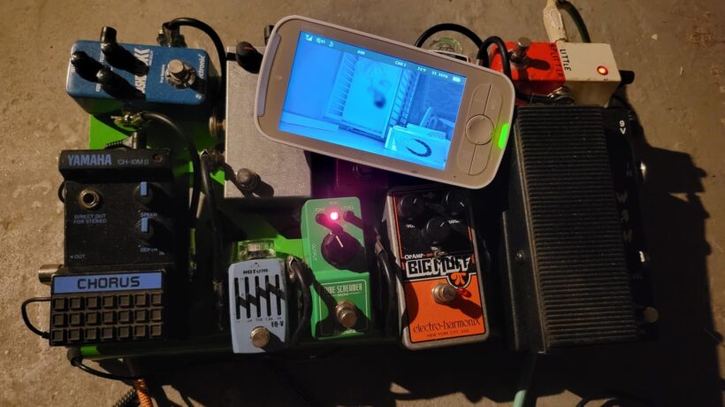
A ruler laid along the effects pedal at x=118, y=248 would read about 124 millimeters.
The span of the effects pedal at x=118, y=248 from edge to edge is 78 millimeters.
From the lens, the white handheld device at x=382, y=103 is about 408 millimeters away.
The true length of the big muff pi pedal at x=436, y=267, not its pixel size, is 109 millimeters.
